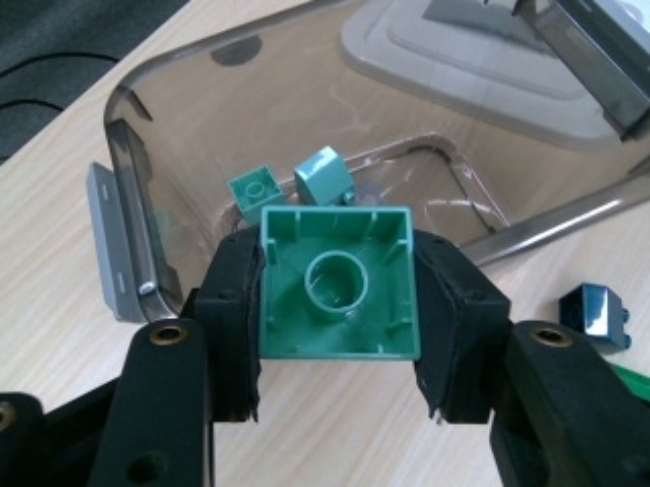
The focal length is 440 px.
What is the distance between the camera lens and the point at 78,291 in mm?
312

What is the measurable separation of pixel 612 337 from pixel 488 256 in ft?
0.46

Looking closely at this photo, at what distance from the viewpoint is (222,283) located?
0.257 ft

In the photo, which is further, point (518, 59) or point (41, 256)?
point (518, 59)

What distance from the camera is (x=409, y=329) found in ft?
0.30

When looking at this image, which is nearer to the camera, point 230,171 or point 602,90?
point 602,90

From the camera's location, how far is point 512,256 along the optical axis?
17.4 centimetres

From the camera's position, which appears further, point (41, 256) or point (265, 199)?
point (41, 256)

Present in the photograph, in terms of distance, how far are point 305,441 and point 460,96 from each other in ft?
0.91

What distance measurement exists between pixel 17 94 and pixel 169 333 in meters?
1.54

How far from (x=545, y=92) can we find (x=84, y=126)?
0.39m

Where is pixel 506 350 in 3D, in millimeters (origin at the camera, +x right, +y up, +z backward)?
(29, -17, -74)

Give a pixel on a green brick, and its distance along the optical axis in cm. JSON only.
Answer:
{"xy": [338, 283], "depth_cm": 10.0}

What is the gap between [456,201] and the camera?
12.89 inches

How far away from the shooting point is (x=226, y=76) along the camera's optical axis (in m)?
0.25

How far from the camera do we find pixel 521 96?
1.162 ft

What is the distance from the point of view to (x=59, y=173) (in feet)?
1.17

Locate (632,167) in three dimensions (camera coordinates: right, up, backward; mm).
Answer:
(135, 33, -202)
